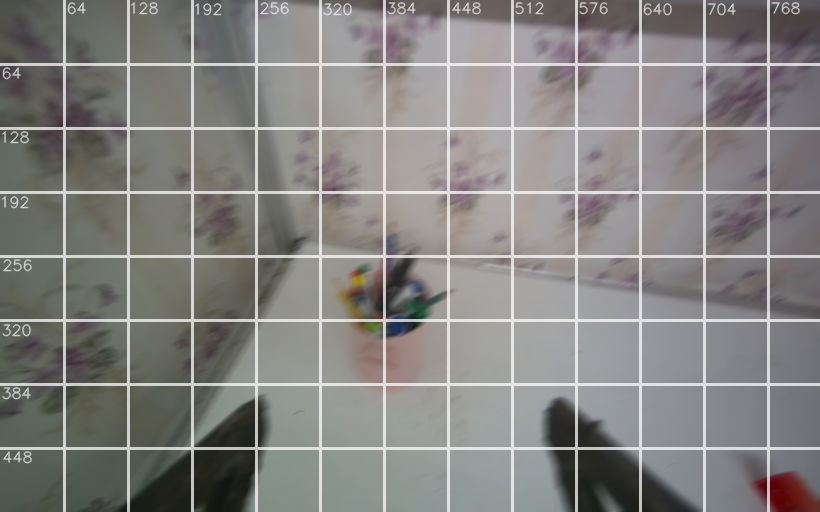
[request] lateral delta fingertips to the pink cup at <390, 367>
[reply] left 0.017m
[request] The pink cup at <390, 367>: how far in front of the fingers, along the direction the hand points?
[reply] 0.170m
